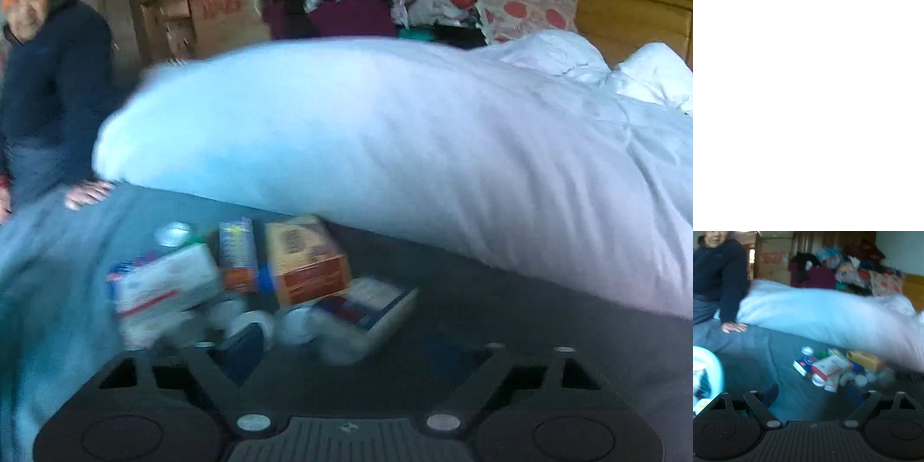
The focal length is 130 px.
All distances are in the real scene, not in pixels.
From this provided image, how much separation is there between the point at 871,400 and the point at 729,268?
81.1 cm

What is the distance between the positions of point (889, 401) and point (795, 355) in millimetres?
383

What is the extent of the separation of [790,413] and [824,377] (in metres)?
0.123

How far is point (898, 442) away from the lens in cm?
3.6

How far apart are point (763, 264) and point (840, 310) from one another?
147.3cm

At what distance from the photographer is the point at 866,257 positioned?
53.55 inches

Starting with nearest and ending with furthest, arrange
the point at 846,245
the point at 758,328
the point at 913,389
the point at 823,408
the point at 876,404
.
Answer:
the point at 876,404
the point at 823,408
the point at 913,389
the point at 758,328
the point at 846,245

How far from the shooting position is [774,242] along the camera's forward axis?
1292mm

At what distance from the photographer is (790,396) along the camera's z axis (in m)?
0.303

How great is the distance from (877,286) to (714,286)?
140.5cm

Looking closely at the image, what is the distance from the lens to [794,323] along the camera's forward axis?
54.8 centimetres

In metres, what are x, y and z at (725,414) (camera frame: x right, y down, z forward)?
(-0.051, 0.040, 0.062)

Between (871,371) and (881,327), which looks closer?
(871,371)

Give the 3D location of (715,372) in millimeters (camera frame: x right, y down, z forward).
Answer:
(-175, 47, 200)

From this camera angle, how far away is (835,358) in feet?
1.302

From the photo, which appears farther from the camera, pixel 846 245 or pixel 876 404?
pixel 846 245

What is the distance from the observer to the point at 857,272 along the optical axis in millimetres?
1422

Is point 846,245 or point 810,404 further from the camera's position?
point 846,245

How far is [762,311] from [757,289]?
277 mm

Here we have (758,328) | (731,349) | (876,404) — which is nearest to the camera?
(876,404)

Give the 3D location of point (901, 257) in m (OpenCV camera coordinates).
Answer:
(1.127, -1.126, 1.061)

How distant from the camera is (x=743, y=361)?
0.394 meters

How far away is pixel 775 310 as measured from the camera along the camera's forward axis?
1.837ft
